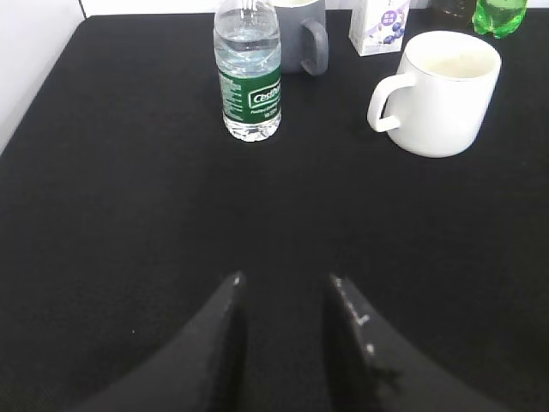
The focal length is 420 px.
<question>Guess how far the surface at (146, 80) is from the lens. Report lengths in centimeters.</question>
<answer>Maybe 49.2 centimeters.</answer>
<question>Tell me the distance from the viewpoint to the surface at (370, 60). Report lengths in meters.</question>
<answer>It's about 0.521 meters away.</answer>
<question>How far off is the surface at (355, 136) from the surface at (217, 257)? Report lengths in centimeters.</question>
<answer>Straight line: 19.3 centimeters.</answer>
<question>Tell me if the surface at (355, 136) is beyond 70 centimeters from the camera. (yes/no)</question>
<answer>no</answer>
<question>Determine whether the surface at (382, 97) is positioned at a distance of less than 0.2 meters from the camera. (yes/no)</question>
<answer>no</answer>
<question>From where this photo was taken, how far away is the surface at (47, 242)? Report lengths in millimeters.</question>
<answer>Roughly 338 millimeters.</answer>
